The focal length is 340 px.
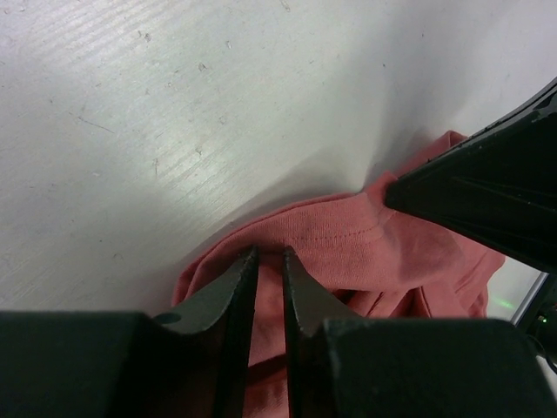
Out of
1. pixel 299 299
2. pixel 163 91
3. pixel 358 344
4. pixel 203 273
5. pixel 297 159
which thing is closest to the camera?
pixel 358 344

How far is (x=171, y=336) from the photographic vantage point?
4.1cm

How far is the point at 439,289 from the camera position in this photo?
22.6cm

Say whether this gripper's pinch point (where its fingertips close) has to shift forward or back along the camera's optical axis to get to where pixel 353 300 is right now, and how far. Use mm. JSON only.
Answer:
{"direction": "forward", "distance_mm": 35}

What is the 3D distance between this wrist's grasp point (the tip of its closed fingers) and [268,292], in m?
0.011

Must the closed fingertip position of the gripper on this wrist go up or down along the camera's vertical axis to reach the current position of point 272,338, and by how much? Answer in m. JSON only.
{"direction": "down", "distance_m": 0.032}

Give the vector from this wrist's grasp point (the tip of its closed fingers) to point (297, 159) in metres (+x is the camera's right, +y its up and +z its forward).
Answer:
(0.014, 0.048, 0.003)

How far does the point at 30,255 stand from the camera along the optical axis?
0.100m

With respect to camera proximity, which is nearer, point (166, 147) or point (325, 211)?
point (166, 147)

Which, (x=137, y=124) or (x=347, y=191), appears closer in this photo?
(x=137, y=124)

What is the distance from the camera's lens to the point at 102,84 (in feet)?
0.327

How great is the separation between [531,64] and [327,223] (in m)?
0.247

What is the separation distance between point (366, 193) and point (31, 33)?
14.4cm

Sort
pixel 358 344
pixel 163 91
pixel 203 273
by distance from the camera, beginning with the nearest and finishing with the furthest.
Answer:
pixel 358 344, pixel 163 91, pixel 203 273

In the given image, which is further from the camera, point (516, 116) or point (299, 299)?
point (516, 116)

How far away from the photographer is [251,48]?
12.5 centimetres

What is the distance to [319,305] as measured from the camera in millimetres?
86

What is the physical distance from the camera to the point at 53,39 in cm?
9.1

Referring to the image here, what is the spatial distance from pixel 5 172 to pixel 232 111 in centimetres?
7.2

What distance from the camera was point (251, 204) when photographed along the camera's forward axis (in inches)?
5.62

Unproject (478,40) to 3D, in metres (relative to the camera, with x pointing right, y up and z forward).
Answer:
(0.125, 0.110, 0.215)

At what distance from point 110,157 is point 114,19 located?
4.0 centimetres

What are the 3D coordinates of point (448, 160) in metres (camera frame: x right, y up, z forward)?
(0.074, 0.023, 0.151)

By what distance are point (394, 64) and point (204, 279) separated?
0.141 meters

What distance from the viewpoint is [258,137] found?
136 mm

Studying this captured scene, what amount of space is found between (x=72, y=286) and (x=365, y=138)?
142 millimetres

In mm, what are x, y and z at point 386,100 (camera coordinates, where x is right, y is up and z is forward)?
(54, 58, 178)
